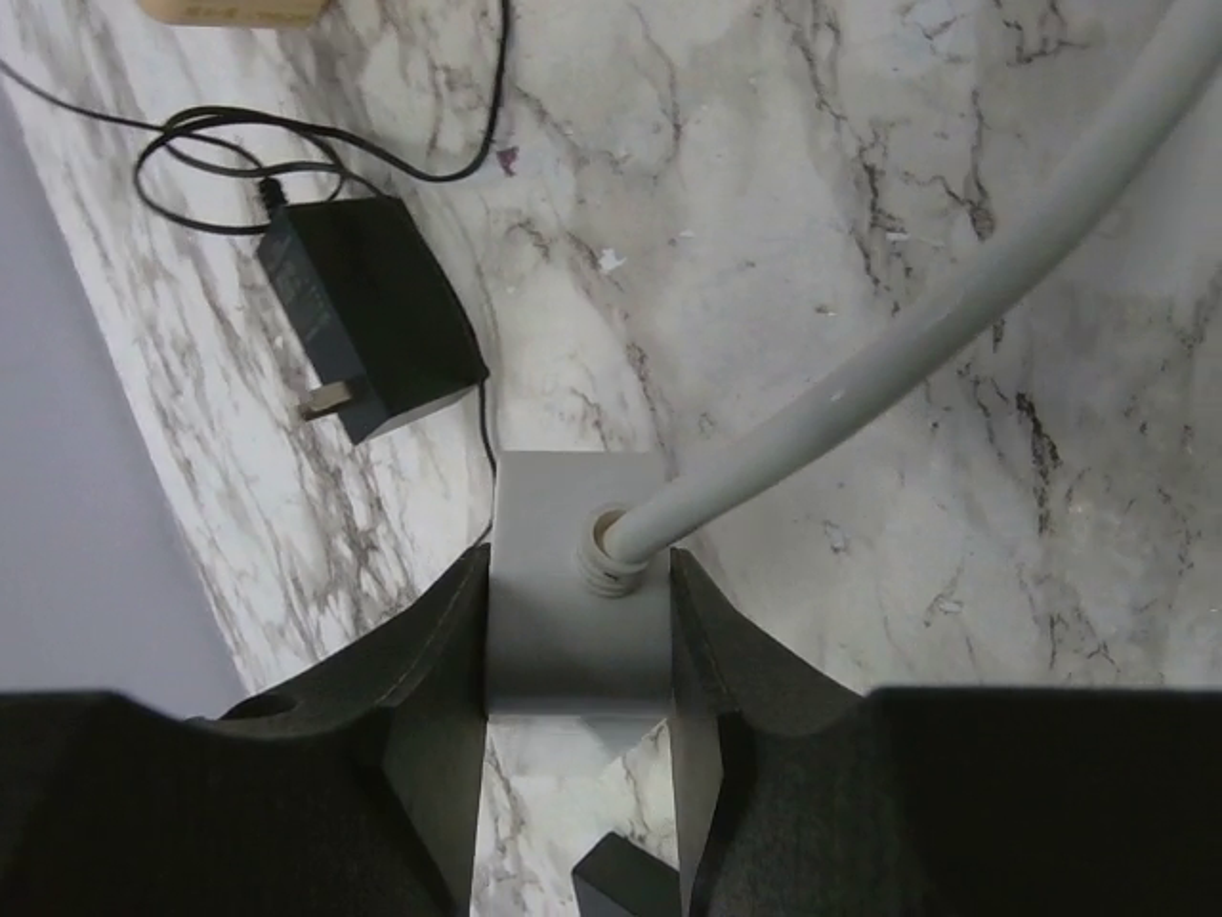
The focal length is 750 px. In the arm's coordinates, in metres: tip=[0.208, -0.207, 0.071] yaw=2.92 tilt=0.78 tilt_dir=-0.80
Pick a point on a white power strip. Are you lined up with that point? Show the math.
White power strip: at (575, 640)
Where the gripper would land, going straight down: (759, 447)
Error right in the image ~ 0.018 m (measured in the arm's xy plane; from this camera angle, the point appears left of the landing spot)
Error up in the image ~ 0.003 m
Image right, in the arm's axes = (cos(yaw), sin(yaw)) = (cos(2.92), sin(2.92)) = (-0.976, 0.220)
Image up, in the arm's axes = (-sin(yaw), cos(yaw)) = (-0.220, -0.976)
Move = error right * image right + error up * image up = 0.018 * (-0.976, 0.220) + 0.003 * (-0.220, -0.976) = (-0.018, 0.001) m
Goal = tip + move = (0.208, -0.207) + (-0.018, 0.001) = (0.190, -0.206) m
Length of the move = sqrt((-0.018)**2 + 0.001**2) = 0.018 m
Lined up (within 0.02 m)? 0.018 < 0.02, so yes
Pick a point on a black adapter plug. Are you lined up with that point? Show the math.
Black adapter plug: at (365, 316)
Where the gripper would land, going straight down: (759, 447)
Error right in the image ~ -0.123 m
Error up in the image ~ 0.019 m
Image right, in the arm's axes = (cos(yaw), sin(yaw)) = (cos(2.92), sin(2.92)) = (-0.976, 0.220)
Image up, in the arm's axes = (-sin(yaw), cos(yaw)) = (-0.220, -0.976)
Move = error right * image right + error up * image up = -0.123 * (-0.976, 0.220) + 0.019 * (-0.220, -0.976) = (0.116, -0.046) m
Goal = tip + move = (0.208, -0.207) + (0.116, -0.046) = (0.324, -0.253) m
Length of the move = sqrt(0.116**2 + (-0.046)**2) = 0.125 m
Lined up (within 0.02 m)? 0.125 >= 0.02, so no
